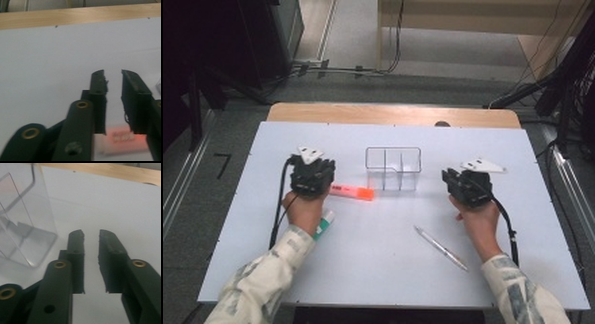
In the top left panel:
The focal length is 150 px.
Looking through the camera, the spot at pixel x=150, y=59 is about 9 in away.
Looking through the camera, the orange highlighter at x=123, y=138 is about 6 in away.
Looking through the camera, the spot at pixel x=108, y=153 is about 6 in away.
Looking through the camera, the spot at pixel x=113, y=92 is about 8 in away.
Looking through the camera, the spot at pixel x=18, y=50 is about 10 in away.
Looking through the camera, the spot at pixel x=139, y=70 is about 9 in away.
